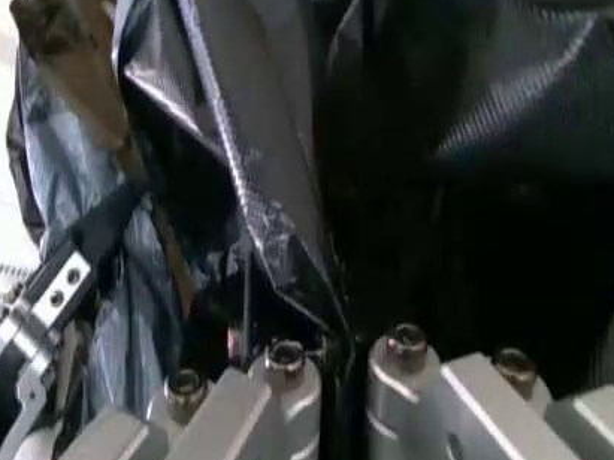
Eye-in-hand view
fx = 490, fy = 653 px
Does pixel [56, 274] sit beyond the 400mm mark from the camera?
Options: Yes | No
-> No
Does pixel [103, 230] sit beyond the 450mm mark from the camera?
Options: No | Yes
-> No
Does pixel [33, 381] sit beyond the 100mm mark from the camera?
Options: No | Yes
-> Yes
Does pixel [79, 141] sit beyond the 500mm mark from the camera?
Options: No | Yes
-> No
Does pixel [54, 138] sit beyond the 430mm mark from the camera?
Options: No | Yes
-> No
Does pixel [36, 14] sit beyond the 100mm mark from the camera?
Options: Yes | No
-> Yes
